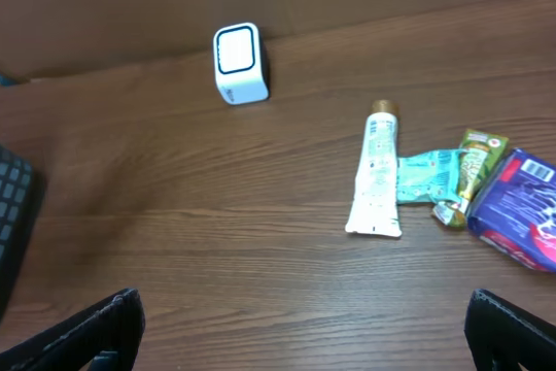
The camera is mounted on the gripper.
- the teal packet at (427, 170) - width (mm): 81
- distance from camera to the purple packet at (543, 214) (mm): 386
